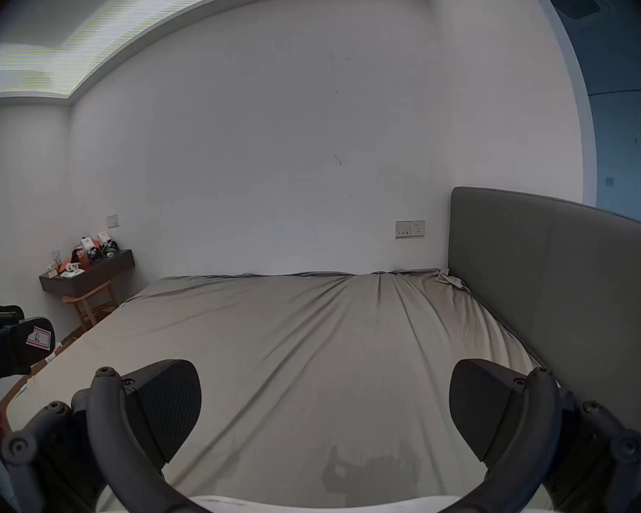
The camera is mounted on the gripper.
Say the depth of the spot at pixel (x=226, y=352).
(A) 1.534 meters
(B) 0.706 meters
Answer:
B
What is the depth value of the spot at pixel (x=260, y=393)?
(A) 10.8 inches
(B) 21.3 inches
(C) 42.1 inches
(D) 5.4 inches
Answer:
B
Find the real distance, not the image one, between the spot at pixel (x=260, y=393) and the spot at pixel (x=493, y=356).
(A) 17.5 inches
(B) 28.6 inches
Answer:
B
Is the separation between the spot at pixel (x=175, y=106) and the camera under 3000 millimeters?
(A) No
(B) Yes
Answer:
B
